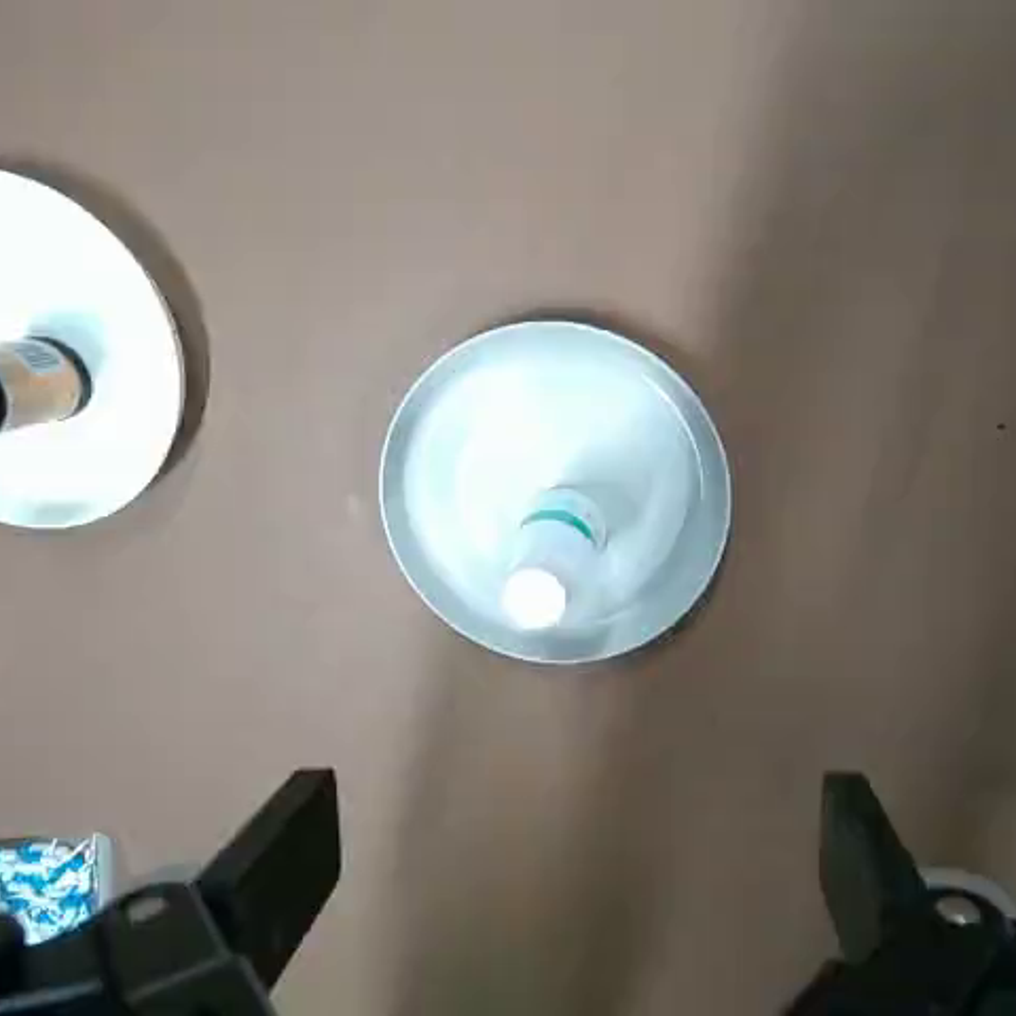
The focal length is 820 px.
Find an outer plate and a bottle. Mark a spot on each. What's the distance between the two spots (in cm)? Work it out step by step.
Outer plate: at (532, 407), depth ≈ 43.0 cm
Bottle: at (5, 386), depth ≈ 38.5 cm
Difference in the image plane ≈ 24.5 cm
Depth difference = 43.0 − 38.5 = 4.5 cm
Straight-line distance = √(difference in the image plane² + depth difference²) = √(24.5² + 4.5²) = 24.9 cm
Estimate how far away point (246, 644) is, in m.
0.49
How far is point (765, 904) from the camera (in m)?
0.52
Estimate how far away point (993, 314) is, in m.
0.41
